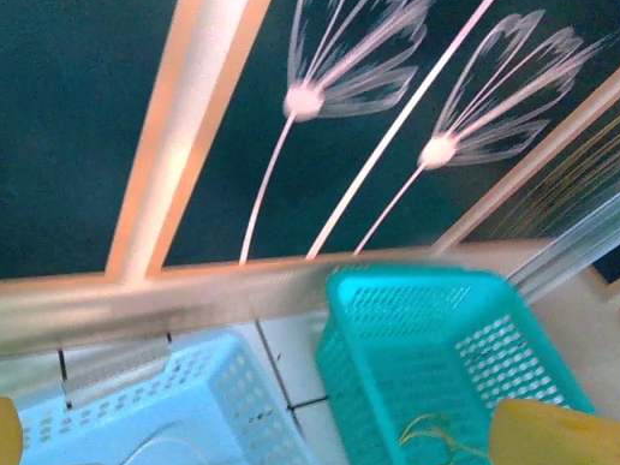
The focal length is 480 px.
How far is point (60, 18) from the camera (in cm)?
19.1
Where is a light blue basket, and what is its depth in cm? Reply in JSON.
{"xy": [213, 401], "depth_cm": 43.3}
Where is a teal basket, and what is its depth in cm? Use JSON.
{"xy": [425, 346], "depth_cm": 57.5}
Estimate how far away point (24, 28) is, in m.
0.189
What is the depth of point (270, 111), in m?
0.273
